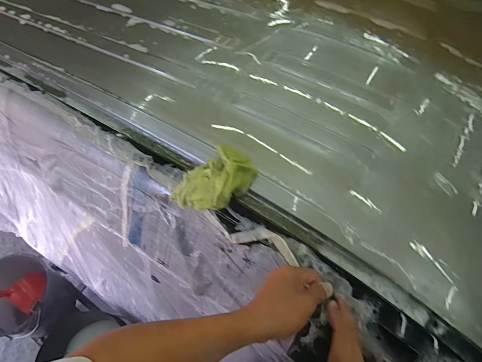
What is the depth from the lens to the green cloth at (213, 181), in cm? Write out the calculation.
Edges: (182, 208), (245, 155)
Real size across the line of sight ≈ 15.8 cm
Size in the image = √((245 - 182)² + (208 - 155)²) = 82 px
Focal length ≈ 290 px
Distance = focal length · real size / size in the image = 290 · 15.8 / 82 = 55.9 cm
